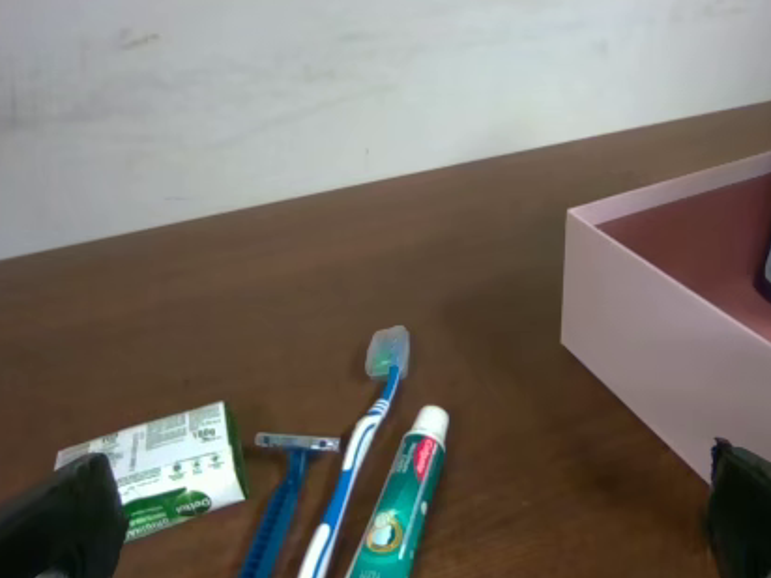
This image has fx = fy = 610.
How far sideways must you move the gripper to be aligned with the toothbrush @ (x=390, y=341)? left by 0.7 in
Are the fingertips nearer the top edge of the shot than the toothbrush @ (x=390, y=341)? no
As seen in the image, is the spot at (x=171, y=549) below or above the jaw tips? below
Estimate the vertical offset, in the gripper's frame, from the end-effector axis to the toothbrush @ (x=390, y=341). down by 5.3 in
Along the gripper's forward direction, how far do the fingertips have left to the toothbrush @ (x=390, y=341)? 9.9 in
